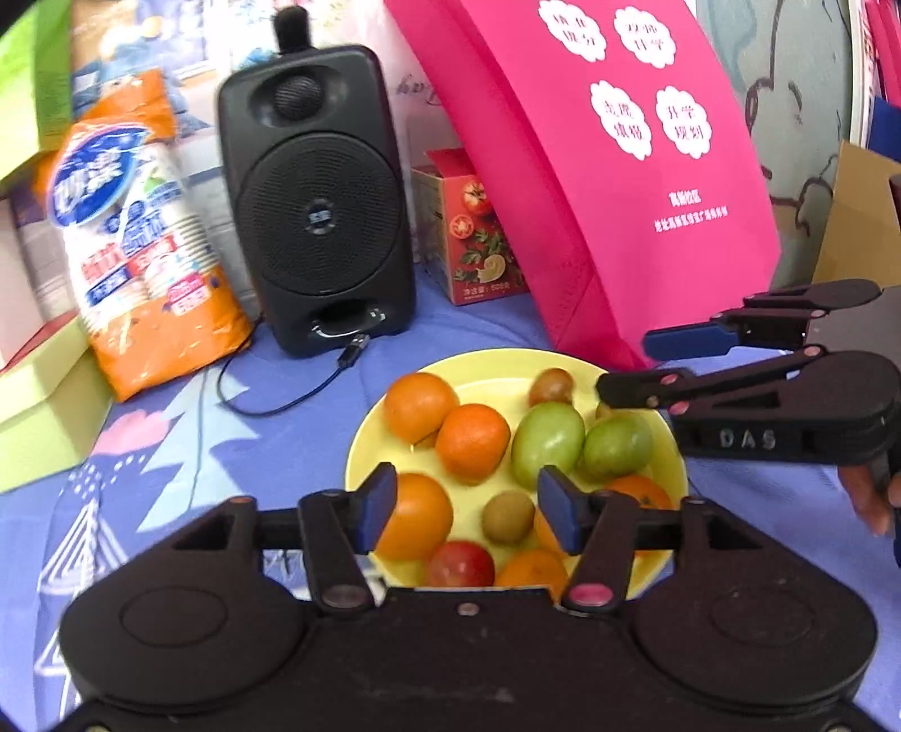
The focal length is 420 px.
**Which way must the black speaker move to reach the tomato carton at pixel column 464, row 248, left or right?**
Right.

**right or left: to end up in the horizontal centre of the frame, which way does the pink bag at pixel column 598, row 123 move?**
Left.

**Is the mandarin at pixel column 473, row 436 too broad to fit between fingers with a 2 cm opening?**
Yes.

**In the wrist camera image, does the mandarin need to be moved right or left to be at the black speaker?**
Left.

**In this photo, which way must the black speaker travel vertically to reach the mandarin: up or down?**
Down.

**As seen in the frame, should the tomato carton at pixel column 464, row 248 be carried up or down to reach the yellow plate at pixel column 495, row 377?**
Down.

